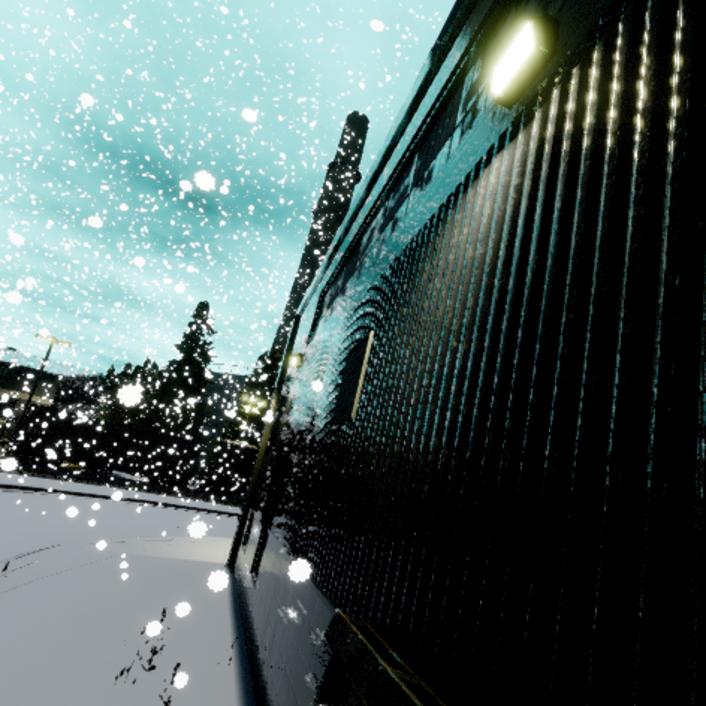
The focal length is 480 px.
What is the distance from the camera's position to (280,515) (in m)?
8.05

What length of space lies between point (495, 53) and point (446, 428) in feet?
12.1

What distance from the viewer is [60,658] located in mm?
6100

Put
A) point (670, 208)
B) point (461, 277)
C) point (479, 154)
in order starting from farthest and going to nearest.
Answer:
point (479, 154) → point (461, 277) → point (670, 208)

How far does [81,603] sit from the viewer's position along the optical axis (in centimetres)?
832

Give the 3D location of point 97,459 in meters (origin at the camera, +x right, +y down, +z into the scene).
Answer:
(-19.15, 8.25, 37.97)

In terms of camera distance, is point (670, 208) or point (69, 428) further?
point (69, 428)

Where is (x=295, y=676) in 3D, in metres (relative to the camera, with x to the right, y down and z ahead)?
(-0.53, 3.03, 4.37)

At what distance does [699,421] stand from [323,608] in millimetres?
3757

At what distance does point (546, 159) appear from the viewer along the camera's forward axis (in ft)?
8.41

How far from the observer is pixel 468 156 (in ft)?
12.7

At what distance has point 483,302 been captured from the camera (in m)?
2.80

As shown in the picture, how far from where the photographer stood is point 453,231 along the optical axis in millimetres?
3695

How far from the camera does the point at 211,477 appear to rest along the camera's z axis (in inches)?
1666

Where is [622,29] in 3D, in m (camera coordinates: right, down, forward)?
(1.27, -1.50, 2.21)

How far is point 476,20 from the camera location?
490 cm

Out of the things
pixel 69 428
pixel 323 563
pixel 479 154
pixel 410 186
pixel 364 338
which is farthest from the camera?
pixel 69 428

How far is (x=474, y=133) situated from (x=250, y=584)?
872 centimetres

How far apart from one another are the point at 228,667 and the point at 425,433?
5720 mm

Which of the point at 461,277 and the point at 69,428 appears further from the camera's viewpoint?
the point at 69,428

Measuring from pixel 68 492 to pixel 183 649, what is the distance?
22169mm

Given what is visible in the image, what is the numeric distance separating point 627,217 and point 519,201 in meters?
1.02

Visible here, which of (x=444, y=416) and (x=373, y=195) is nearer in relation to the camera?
(x=444, y=416)
